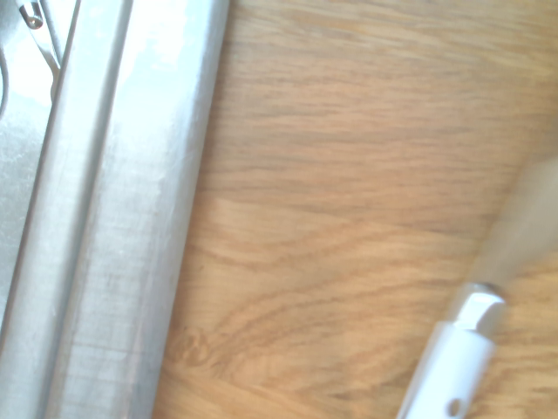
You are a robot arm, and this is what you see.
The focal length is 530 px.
(1) How far into the scene is the white handle at <444, 367>, counting from the camera (m)?
Solution: 0.143 m
(2) what depth is the spot at pixel <335, 60> at
I need it in m.
Solution: 0.156 m
(3) Given the spot at pixel <226, 98> and the spot at pixel <68, 346>, return the one closer to the camera.
Solution: the spot at pixel <68, 346>
(4) In this picture, how far from the camera is the spot at pixel <370, 283> (m)?
Solution: 0.150 m
(5) How far into the scene is the spot at pixel <88, 256>, counting from the camera (m)?
Solution: 0.137 m
(6) depth of the spot at pixel <241, 254>
I need it in m.
Solution: 0.150 m
